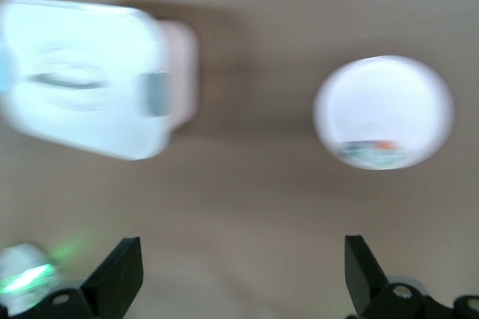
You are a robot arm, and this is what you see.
> If the white box at column 77, row 75 were shoved to the right across the picture, would it head toward the middle or the edge?
A: the middle B: the edge
A
> A card covers exactly one half of the image, right or left. Which half must it be if the plate at column 384, row 102 is hidden?
A: left B: right
B
